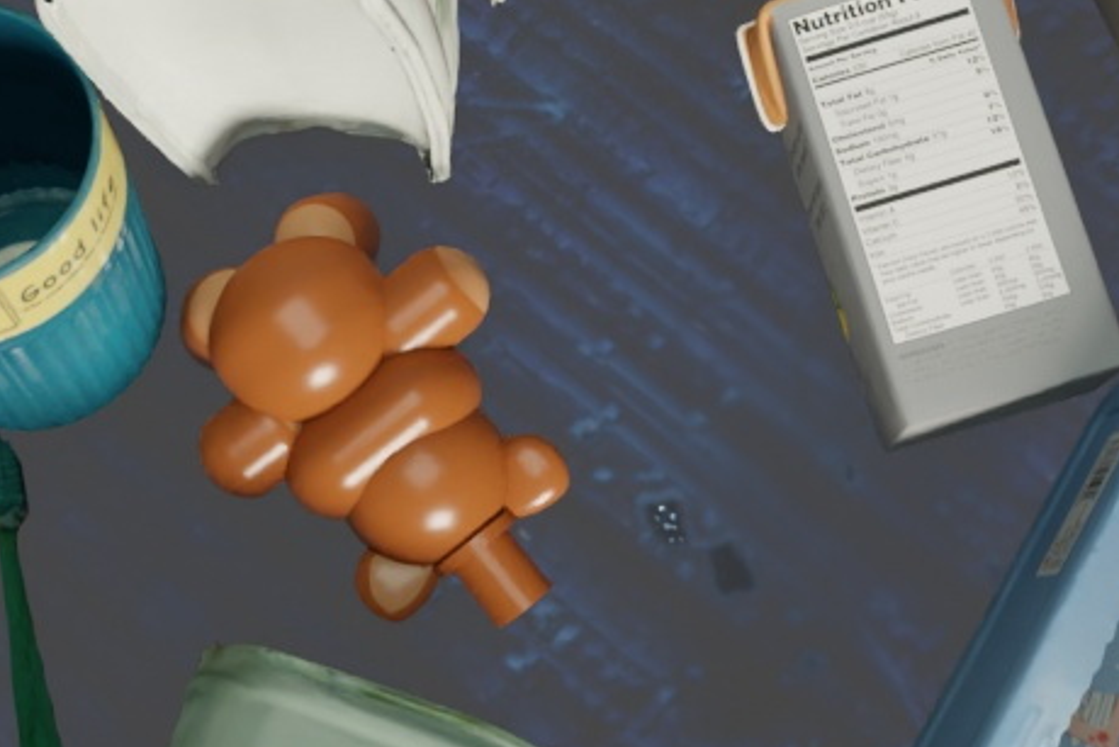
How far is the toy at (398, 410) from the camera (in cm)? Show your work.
Endpoints: (371, 213), (371, 610)
True size ≈ 11.1 cm
Size in the image = 610 - 213 = 397 px
Focal length ≈ 2230 px
Depth = focal length * true size / size in the image = 2230 * 11.1 / 397 = 62.4 cm
